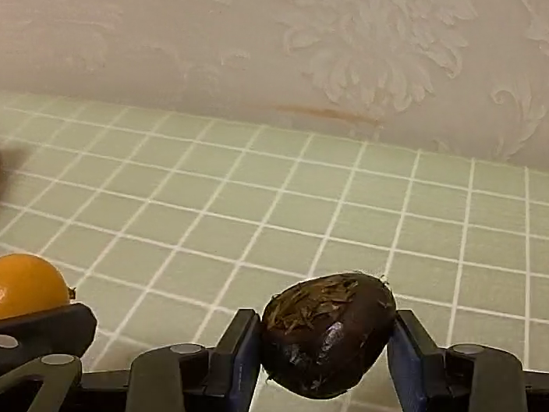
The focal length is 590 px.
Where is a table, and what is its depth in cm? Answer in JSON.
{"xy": [482, 236], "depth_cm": 32.8}
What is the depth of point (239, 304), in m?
0.28
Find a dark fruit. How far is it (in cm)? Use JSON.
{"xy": [327, 334], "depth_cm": 12.6}
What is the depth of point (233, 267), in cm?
30.4
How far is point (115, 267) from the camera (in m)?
0.30
